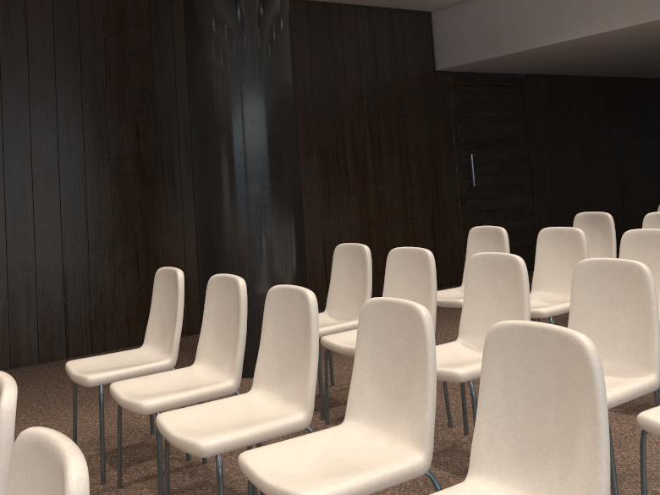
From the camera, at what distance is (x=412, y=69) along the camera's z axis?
8.18 m

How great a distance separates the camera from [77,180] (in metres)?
6.13

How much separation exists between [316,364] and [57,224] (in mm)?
3957

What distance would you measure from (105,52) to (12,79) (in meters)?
0.81

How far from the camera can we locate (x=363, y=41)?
25.5 feet

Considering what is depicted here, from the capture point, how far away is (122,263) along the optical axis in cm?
639

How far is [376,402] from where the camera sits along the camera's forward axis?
2.60m

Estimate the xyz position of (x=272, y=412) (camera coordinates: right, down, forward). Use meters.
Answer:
(-0.22, 0.60, 2.91)

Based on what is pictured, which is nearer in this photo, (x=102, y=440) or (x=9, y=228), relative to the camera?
(x=102, y=440)

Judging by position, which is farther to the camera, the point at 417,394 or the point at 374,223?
the point at 374,223

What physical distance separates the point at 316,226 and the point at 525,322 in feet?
18.1

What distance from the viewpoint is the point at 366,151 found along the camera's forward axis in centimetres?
785

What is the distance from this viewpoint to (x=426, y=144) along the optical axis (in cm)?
833

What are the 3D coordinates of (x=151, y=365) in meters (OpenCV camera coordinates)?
(-0.86, 0.56, 3.70)

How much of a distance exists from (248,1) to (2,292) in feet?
9.77

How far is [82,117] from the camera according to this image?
6111 mm

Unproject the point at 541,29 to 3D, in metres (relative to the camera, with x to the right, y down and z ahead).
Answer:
(2.10, -2.14, 7.11)

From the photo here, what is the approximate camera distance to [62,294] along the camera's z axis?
612 cm

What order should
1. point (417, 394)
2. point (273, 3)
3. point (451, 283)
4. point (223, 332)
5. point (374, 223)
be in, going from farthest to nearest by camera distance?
point (451, 283)
point (374, 223)
point (273, 3)
point (223, 332)
point (417, 394)

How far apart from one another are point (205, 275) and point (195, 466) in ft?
5.97

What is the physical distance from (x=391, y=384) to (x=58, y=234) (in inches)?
169

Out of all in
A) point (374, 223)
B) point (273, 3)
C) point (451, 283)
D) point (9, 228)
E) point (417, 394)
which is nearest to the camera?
point (417, 394)
